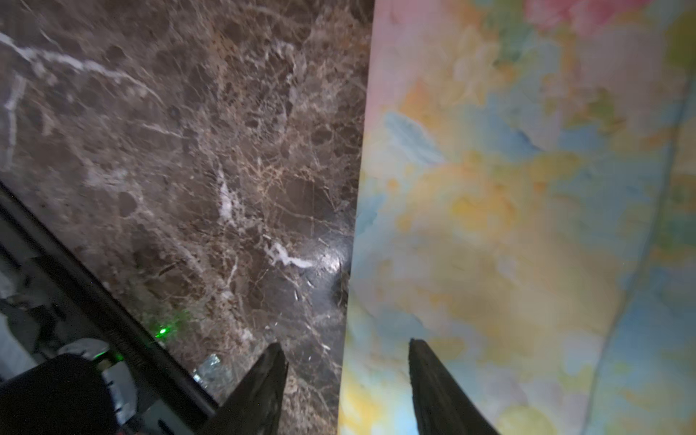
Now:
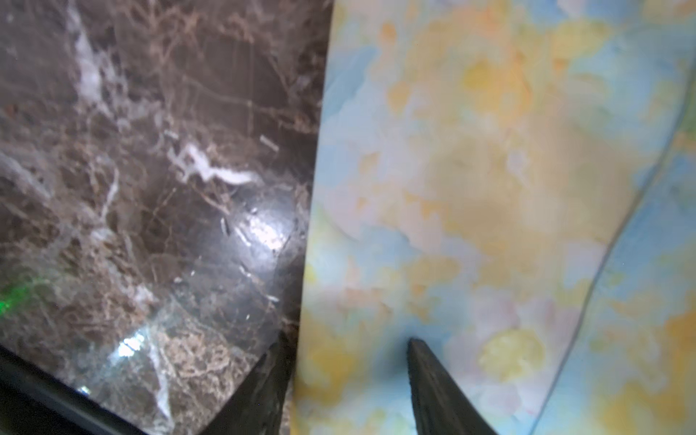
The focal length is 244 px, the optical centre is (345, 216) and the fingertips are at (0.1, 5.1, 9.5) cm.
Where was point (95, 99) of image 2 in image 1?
[228, 217]
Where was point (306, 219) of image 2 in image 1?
[347, 293]
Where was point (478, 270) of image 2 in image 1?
[482, 350]
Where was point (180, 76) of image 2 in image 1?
[272, 203]
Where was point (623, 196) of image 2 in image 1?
[611, 294]
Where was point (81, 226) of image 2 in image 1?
[216, 289]
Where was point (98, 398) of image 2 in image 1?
[218, 399]
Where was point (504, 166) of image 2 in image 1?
[495, 269]
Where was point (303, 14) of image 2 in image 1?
[344, 163]
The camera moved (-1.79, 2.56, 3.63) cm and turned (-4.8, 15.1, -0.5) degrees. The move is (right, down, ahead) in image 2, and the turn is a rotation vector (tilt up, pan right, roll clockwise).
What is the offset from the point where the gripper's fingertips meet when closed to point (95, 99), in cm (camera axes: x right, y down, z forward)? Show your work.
Same point in image 1: (228, 217)
Lens distortion: small
With the camera's turn undone = (228, 217) rotated by (4.8, -15.1, 0.5) degrees = (134, 193)
Disparity in y = 193 - 99 = 94 px
Pixels from centre = 193 - 216 = -23 px
Depth = (focal length * move down - pixels from centre * move ahead) / disparity = (244 * 2.56 - (-23) * 3.63) / 94 = (624.64 - (-83.49)) / 94 = 708.13 / 94 = 7.5 cm
Right of the camera ≈ -7.8 cm
Down from the camera ≈ -3.4 cm
Offset = (right, down, depth) - fingertips = (-7.8, -3.4, 7.5) - (0.1, 5.1, 9.5) = (-7.9, -8.5, -2.0) cm
Is that point where the fingertips would close? no
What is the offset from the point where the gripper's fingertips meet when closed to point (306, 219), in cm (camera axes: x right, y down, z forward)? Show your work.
Same point in image 1: (347, 293)
Lens distortion: small, but non-square pixels can throw off triangulation
Depth by eye ≈ 8.9 cm
Right of the camera = (x - centre x) * depth / focal length = (306 - 345) * 8.9 / 244 = -1.4 cm
Down from the camera = (y - centre y) * depth / focal length = (219 - 216) * 8.9 / 244 = 0.1 cm
Offset = (right, down, depth) - fingertips = (-1.4, 0.1, 8.9) - (0.1, 5.1, 9.5) = (-1.5, -5.0, -0.6) cm
Is that point where the fingertips would close? no
